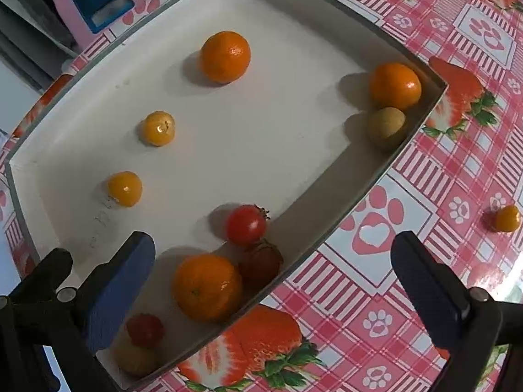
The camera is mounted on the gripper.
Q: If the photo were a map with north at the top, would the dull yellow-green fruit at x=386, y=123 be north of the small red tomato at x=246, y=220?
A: yes
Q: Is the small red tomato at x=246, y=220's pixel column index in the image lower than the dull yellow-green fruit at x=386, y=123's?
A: yes
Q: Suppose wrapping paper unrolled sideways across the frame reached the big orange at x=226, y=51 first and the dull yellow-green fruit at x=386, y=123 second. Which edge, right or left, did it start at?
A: left
